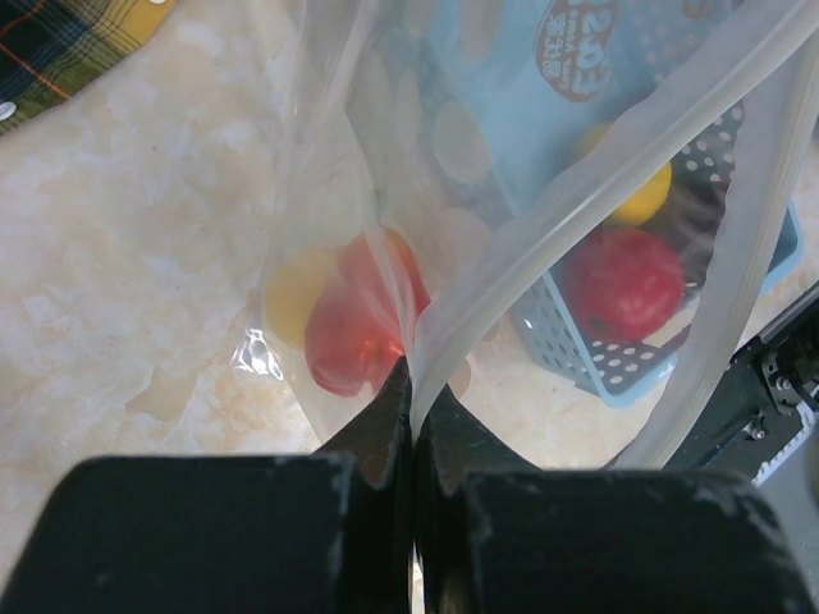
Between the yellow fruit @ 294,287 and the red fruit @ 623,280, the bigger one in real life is the red fruit.
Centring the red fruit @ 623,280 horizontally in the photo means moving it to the left.
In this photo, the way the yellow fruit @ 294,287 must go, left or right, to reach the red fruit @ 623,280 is right.
